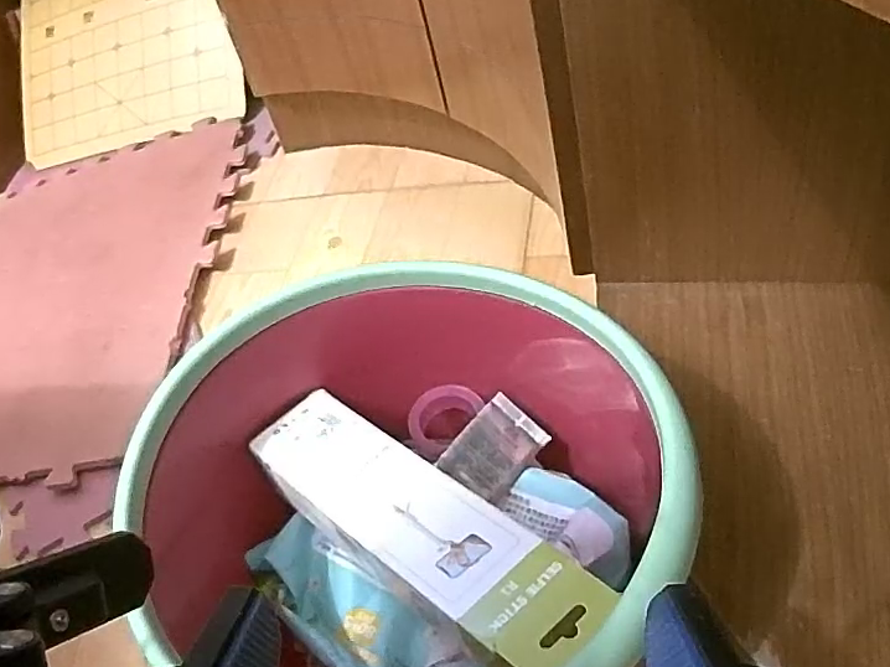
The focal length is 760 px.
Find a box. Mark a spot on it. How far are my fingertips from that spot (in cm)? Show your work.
Where the fingertips would meet: at (471, 614), depth ≈ 12.9 cm
Box: at (461, 557), depth ≈ 35.4 cm
Ahead = object depth - fingertip depth = 35.4 - 12.9 = 22.5 cm
Right of the fingertips ≈ -0.3 cm
Down from the fingertips ≈ 3.5 cm
Total distance = √(ahead² + right² + down²) = √(22.5² + (-0.3)² + 3.5²) = 22.8 cm
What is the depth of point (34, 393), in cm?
74.6
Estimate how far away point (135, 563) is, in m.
0.187
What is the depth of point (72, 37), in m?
1.018
